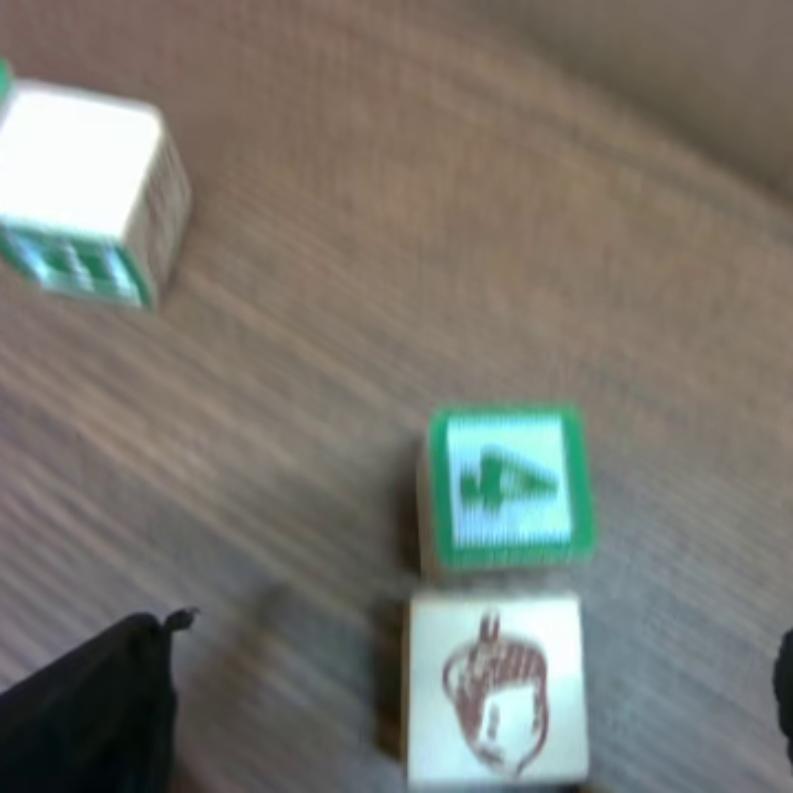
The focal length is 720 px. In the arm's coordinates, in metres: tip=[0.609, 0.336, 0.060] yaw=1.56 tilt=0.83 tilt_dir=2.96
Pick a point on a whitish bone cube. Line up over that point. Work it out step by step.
Whitish bone cube: pixel (75, 194)
Spot straight below the gripper: (461, 661)
Error right in the picture: about -0.079 m
Error up in the picture: about 0.085 m
Picture right, in the arm's axes = (cos(yaw), sin(yaw)) = (cos(1.56), sin(1.56)) = (0.011, 1.000)
Picture up, in the arm's axes = (-sin(yaw), cos(yaw)) = (-1.000, 0.011)
Move = error right * picture right + error up * picture up = -0.079 * (0.011, 1.000) + 0.085 * (-1.000, 0.011) = (-0.086, -0.078) m
New position = tip + move = (0.609, 0.336) + (-0.086, -0.078) = (0.523, 0.258) m
Length of the move = sqrt((-0.086)^2 + (-0.078)^2) = 0.116 m
Lined up before the move (within 0.02 m)? 0.116 >= 0.02, so no
